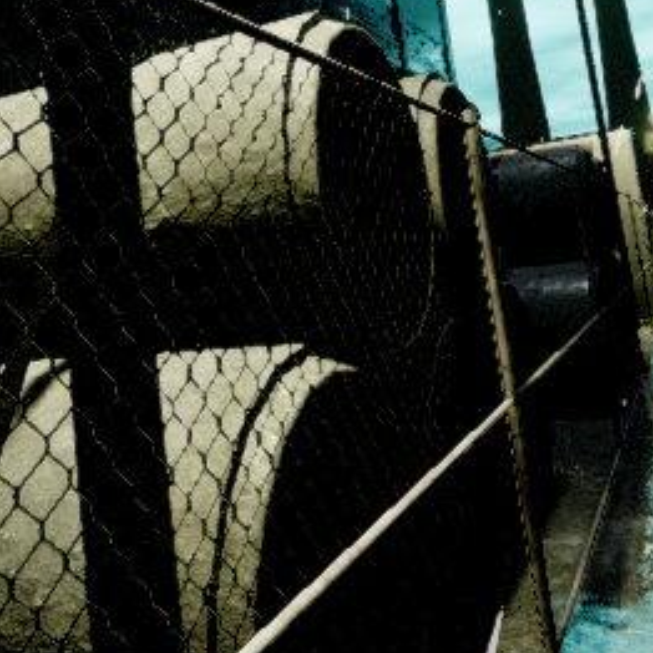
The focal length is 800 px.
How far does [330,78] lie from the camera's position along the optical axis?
4901mm

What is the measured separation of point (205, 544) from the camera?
287 centimetres

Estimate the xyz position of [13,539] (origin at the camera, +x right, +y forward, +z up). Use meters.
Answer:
(-1.23, 3.20, -0.79)

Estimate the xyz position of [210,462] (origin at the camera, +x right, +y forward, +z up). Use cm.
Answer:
(-44, 302, -46)

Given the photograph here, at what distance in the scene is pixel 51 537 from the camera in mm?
3131

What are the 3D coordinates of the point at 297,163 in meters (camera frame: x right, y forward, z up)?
(-0.14, 3.62, 0.77)

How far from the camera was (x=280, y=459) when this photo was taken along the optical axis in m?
3.09

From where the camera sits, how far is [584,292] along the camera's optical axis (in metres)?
11.1

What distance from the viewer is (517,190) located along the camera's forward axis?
39.7 ft

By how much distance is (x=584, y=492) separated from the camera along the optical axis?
8.11m

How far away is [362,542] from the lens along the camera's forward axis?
105 inches

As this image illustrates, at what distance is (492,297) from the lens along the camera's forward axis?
4781mm
